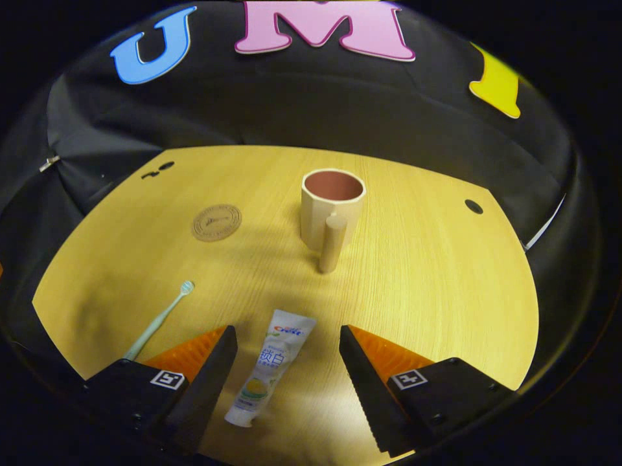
From the camera, how far is the surface at (195, 160)? Use centimeters. Digits only.
51.1
Give the depth of the bare light-wood desk at (441, 285) relative to the camera. Use centimeters. Digits only.
25.7
Camera-to-surface at (400, 343) range? Use centimeters. Digits only.
19.8
Please report the distance between the lens and the surface at (359, 319). Use centimeters. Digits only.
22.4
What's the distance to the surface at (173, 247) from the camera position? Use centimeters. Digits only.
28.5
